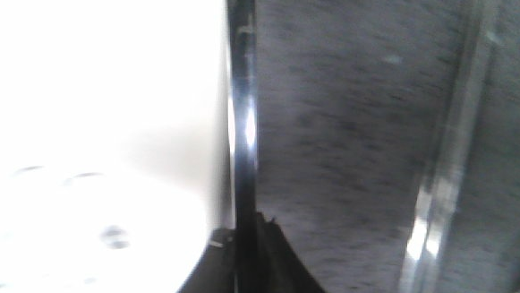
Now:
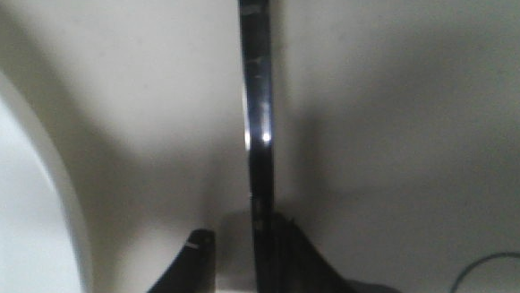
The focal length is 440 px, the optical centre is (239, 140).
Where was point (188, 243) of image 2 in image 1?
on the gripper
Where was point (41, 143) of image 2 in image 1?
out of view
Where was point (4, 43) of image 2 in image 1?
out of view
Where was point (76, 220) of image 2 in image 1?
out of view
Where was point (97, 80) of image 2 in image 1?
out of view
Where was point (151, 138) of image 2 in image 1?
out of view
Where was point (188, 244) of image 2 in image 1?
on the gripper
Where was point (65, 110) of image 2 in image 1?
out of view
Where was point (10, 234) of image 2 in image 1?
out of view
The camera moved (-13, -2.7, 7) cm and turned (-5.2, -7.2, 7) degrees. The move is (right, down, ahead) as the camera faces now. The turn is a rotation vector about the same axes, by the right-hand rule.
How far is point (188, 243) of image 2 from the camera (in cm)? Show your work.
Same point in image 1: it moves with the camera, so can't triangulate
Estimated depth ≈ 10.3 cm
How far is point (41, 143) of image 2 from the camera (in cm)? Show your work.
Same point in image 1: out of view, so can't triangulate
Estimated depth ≈ 10.8 cm
